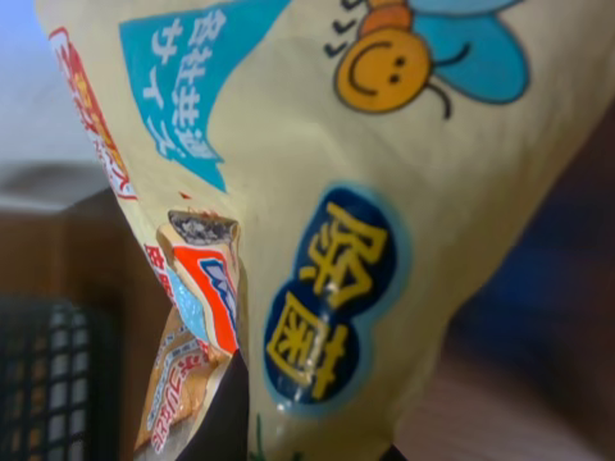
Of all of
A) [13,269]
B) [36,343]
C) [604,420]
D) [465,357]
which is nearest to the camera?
[604,420]

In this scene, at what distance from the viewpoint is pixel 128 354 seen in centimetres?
48.8

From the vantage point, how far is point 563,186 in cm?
17.4

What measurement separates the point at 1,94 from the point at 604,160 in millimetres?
462

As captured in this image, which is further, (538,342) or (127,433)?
(127,433)

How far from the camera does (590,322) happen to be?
0.543ft

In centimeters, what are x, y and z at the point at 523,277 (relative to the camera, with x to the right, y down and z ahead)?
(9.1, 2.0, 18.3)

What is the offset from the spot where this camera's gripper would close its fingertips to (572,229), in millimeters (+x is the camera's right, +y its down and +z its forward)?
(111, -35, 76)

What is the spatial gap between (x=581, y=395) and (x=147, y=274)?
0.407m

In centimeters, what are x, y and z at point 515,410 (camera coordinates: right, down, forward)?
(8.7, 7.6, 18.1)

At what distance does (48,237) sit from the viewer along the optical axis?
0.826 metres

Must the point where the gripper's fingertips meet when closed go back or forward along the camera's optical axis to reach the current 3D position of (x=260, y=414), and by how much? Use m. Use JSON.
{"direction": "back", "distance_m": 0.032}

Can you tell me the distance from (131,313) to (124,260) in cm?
6.8

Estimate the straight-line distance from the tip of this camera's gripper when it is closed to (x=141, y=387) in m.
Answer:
0.427

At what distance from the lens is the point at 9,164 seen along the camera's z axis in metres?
0.543

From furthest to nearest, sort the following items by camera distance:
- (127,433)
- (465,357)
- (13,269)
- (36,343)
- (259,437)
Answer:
(13,269)
(127,433)
(36,343)
(465,357)
(259,437)

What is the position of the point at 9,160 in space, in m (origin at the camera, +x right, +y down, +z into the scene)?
(-0.404, -0.095, 0.527)

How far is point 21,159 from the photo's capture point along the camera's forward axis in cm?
52.7

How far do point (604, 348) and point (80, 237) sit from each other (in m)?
0.703

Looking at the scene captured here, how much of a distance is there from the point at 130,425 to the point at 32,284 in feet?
1.611

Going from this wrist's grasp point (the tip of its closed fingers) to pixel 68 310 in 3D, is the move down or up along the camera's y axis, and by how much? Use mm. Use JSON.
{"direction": "down", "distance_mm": 68}

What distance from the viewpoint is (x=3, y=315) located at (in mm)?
443

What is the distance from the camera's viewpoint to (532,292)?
0.180 metres

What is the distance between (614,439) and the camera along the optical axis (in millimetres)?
159

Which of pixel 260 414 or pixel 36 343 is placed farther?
pixel 36 343

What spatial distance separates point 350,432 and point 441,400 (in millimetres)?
163

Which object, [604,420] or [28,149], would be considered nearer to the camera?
[604,420]
